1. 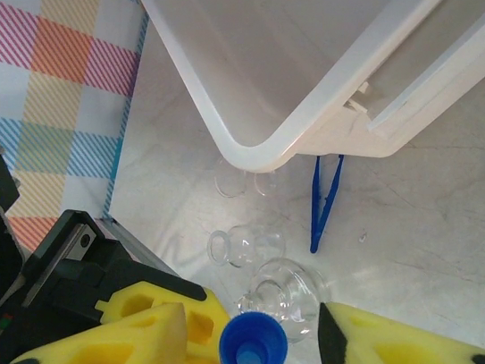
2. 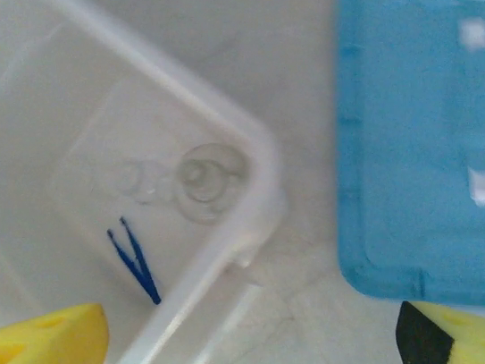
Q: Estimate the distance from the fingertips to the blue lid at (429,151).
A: 28.2 cm
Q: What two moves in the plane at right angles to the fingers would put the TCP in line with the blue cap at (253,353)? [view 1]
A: 0.0 cm right / 0.4 cm down
